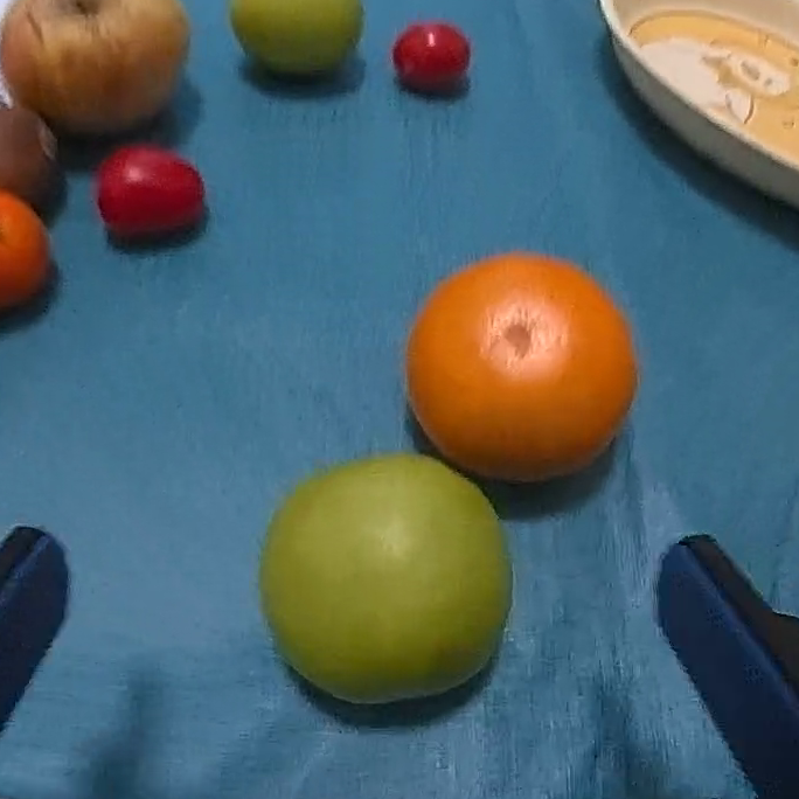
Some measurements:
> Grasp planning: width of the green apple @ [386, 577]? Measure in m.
0.049m wide.
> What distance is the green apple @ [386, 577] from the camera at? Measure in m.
The green apple @ [386, 577] sits about 0.123m away.
